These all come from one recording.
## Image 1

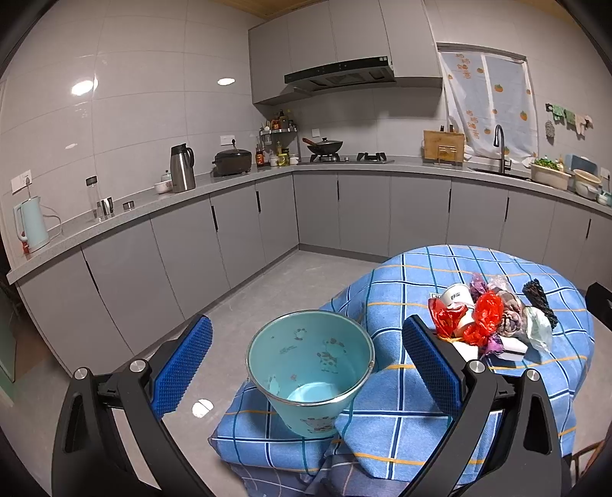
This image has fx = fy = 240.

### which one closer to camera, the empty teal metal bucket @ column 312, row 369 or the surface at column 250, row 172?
The empty teal metal bucket @ column 312, row 369.

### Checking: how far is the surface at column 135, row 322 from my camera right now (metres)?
0.94 m.

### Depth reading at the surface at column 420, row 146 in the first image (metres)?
1.76 m.

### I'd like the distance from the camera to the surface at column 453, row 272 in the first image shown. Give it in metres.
0.52 m.

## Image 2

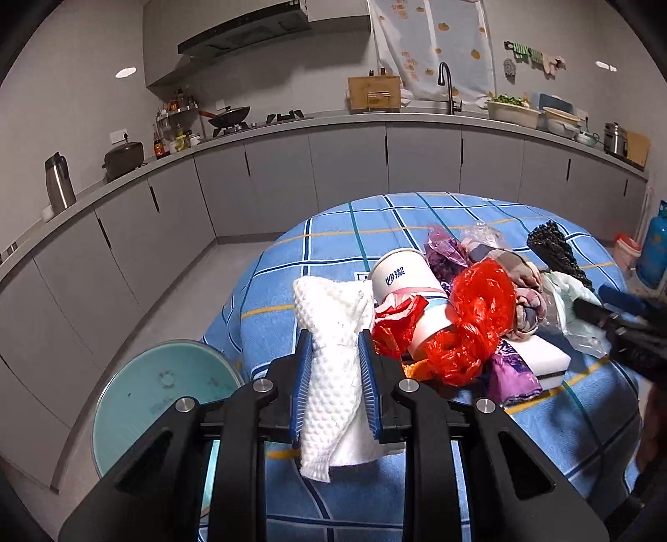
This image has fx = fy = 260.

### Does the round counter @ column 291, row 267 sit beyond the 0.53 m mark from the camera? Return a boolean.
False

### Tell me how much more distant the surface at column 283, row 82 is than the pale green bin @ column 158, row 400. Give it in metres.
1.26 m.

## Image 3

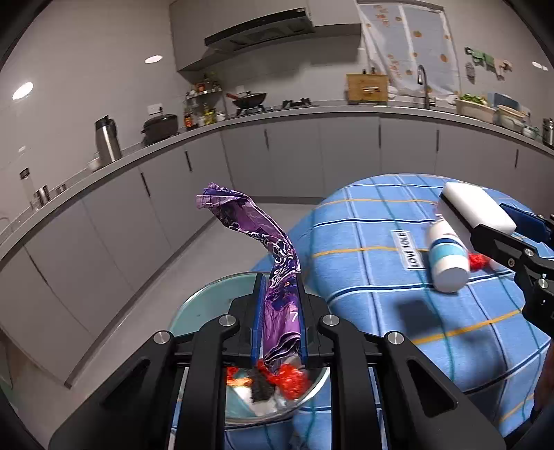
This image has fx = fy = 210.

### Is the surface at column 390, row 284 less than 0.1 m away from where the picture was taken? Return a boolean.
False

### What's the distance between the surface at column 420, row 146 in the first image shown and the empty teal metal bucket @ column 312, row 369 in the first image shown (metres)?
1.99 m.

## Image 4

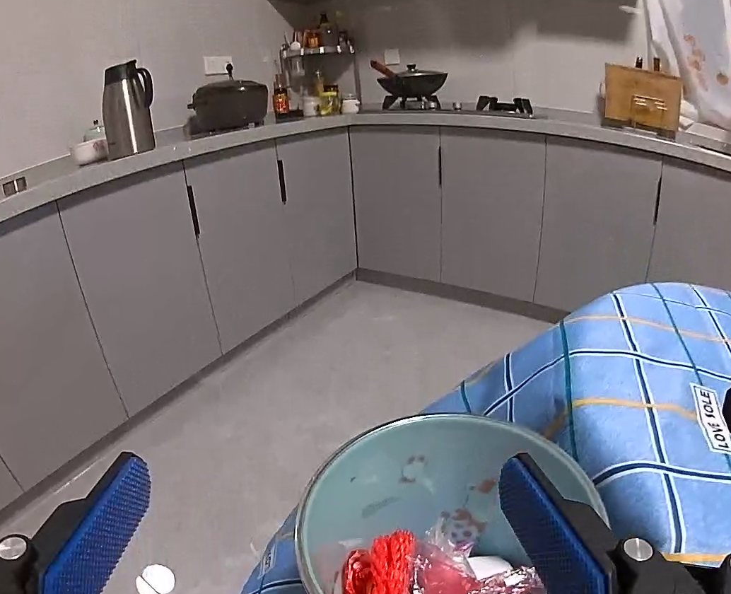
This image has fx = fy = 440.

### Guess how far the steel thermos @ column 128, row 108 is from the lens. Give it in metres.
0.94 m.

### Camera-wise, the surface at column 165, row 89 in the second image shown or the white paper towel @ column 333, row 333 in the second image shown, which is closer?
The white paper towel @ column 333, row 333 in the second image shown.

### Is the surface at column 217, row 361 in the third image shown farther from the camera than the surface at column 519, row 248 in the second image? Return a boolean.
False

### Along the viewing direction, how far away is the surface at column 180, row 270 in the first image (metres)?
1.17 m.

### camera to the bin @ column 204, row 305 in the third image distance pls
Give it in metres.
0.31 m.

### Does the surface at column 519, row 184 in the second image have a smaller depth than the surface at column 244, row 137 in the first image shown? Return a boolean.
True

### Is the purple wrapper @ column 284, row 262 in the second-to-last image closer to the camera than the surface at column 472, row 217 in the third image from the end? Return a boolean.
True

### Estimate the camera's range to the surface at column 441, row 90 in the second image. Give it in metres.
1.41 m.

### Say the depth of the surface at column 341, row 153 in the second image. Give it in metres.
1.32 m.

